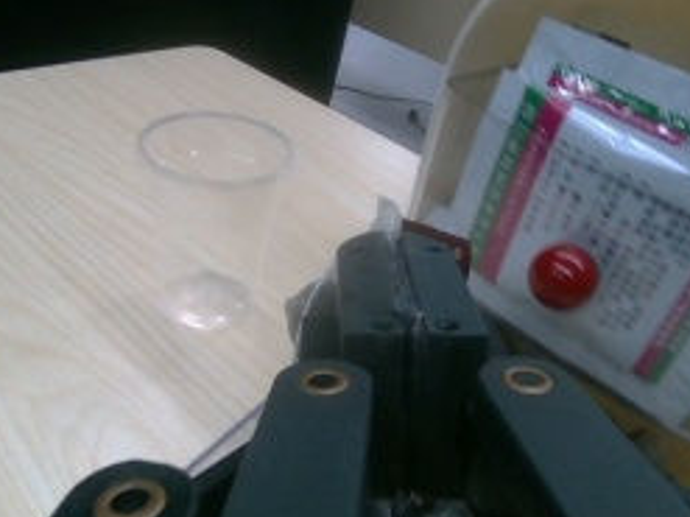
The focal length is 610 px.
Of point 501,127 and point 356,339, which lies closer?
point 356,339

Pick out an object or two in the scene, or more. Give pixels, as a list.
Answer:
- clear packet (333, 306)

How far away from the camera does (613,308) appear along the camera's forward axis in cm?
16.2

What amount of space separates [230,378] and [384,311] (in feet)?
0.71

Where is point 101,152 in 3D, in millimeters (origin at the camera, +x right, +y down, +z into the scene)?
(-176, -77, 431)

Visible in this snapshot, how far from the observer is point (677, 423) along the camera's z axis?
166 mm

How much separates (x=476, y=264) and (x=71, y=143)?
352mm

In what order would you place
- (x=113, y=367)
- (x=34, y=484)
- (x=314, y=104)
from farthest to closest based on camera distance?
(x=314, y=104), (x=113, y=367), (x=34, y=484)

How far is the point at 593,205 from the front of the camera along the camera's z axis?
0.15m

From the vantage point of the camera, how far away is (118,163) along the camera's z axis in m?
0.42

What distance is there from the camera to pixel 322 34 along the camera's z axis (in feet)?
4.59

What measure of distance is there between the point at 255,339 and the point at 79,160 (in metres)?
0.20

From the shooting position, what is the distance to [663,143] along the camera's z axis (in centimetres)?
15.5

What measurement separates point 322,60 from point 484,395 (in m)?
1.47

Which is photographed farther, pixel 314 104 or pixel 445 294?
pixel 314 104

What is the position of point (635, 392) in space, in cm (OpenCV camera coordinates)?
(8.0, 3.7, 16.9)

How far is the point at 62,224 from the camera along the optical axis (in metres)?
0.36

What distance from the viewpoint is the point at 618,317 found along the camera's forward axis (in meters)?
0.16
